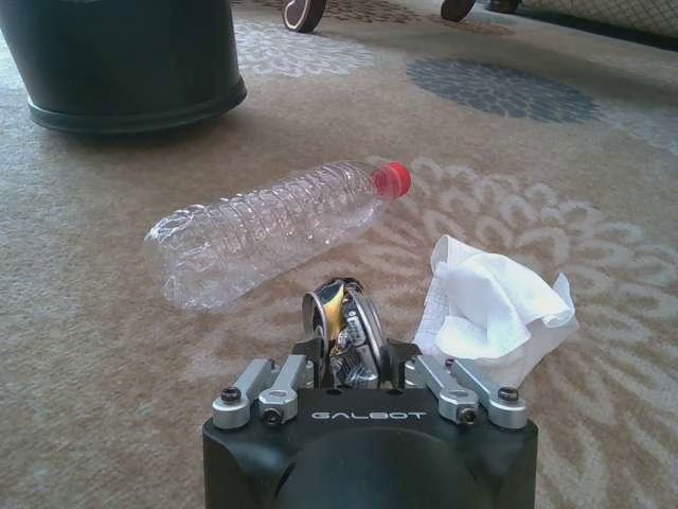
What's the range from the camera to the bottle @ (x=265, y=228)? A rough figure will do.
11 inches

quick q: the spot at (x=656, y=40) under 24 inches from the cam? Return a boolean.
false

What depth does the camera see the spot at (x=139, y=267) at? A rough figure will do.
11 inches

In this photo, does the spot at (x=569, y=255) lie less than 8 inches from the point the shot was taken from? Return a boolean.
false

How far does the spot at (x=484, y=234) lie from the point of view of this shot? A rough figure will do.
15 inches

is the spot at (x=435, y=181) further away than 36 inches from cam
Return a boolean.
false

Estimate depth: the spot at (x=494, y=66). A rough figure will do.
36 inches

